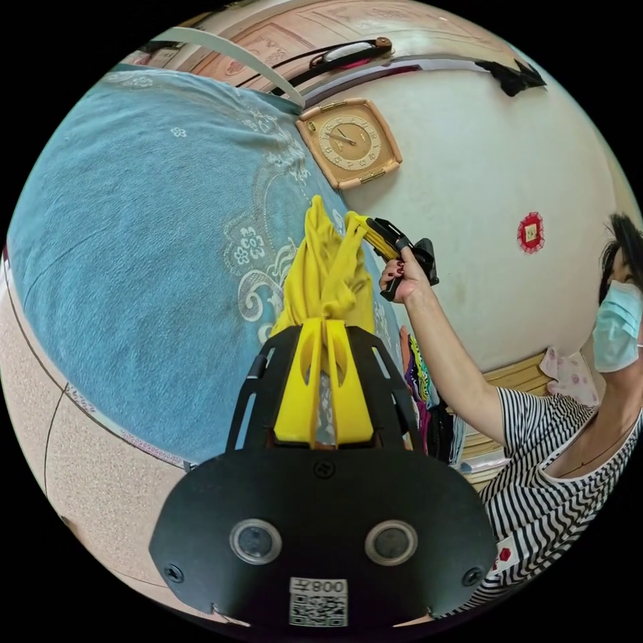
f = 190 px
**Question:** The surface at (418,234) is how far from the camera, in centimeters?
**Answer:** 110.0

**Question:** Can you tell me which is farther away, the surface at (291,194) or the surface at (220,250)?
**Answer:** surface at (291,194)

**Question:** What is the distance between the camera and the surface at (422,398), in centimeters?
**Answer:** 138.8

